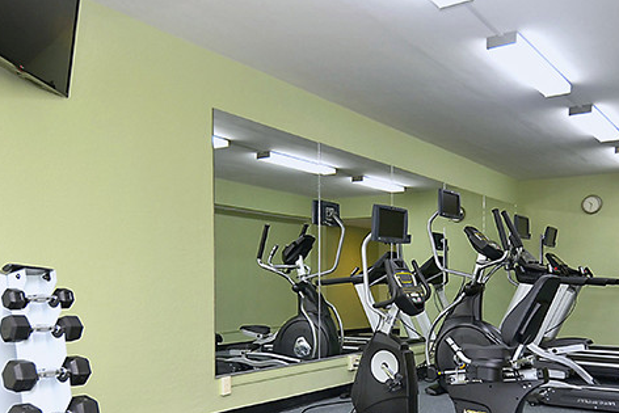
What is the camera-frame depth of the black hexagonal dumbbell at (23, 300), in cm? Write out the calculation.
Opposite edges: (1, 299), (74, 298)
Physical size across the view ~ 26.7 cm
Apparent size = sqrt((74 - 1)**2 + (299 - 298)**2) = 73 px
Focal length ~ 610 px
Depth = focal length * physical size / apparent size = 610 * 26.7 / 73 = 223.1 cm
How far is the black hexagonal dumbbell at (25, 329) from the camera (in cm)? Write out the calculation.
Opposite edges: (0, 328), (83, 328)
Physical size across the view ~ 30.2 cm
Apparent size = 83 - 0 = 83 px
Depth = focal length * physical size / apparent size = 610 * 30.2 / 83 = 222.0 cm
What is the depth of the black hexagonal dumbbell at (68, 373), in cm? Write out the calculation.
Opposite edges: (2, 376), (90, 372)
Physical size across the view ~ 31.2 cm
Apparent size = sqrt((90 - 2)**2 + (376 - 372)**2) = 88 px
Depth = focal length * physical size / apparent size = 610 * 31.2 / 88 = 216.3 cm
